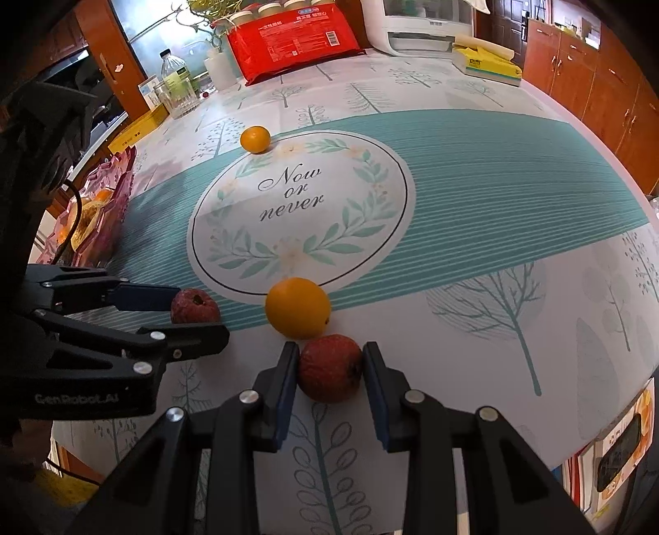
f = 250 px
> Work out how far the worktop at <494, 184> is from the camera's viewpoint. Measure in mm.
172
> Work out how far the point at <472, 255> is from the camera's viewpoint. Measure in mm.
147
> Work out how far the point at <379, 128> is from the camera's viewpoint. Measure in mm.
230
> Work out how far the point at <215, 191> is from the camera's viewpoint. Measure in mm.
225
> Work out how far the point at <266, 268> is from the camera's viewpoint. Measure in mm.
168
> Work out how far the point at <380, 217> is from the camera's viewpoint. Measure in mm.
173
